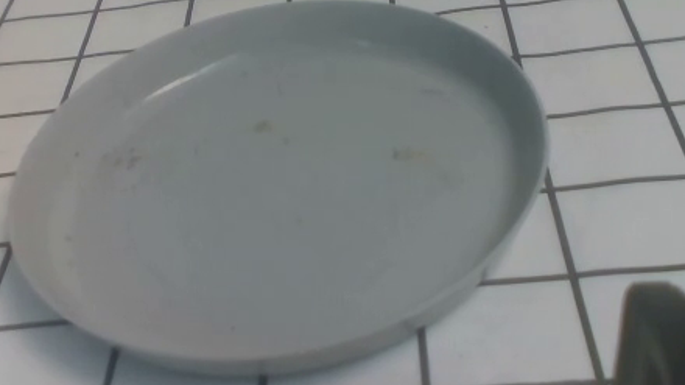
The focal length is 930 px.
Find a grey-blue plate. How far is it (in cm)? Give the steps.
Position in the image: (290, 183)
Edge pixels: (11, 220), (546, 157)
Apparent size = √((546 − 11)² + (220 − 157)²) = 539 px
True size ≈ 18.3 cm
Distance from the camera = focal length × true size ÷ apparent size = 930 × 18.3 ÷ 539 = 31.6 cm
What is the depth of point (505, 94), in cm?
34.8
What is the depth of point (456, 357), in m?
0.28
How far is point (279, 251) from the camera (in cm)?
31.5
